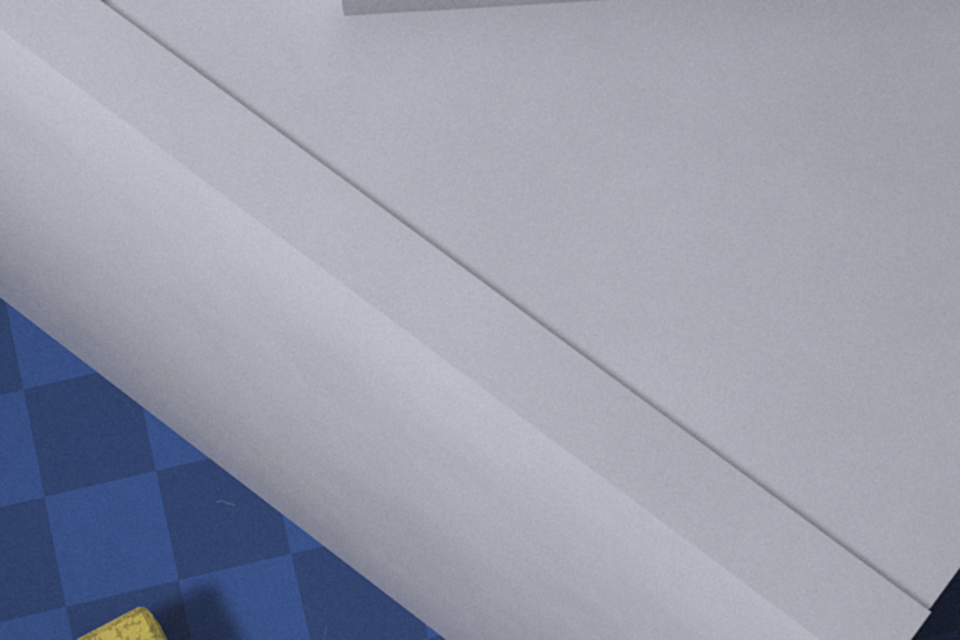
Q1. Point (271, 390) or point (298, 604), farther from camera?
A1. It would be point (298, 604).

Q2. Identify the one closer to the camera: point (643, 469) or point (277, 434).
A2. I'd say point (643, 469).

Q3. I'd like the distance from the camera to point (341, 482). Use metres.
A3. 0.652 metres or so.

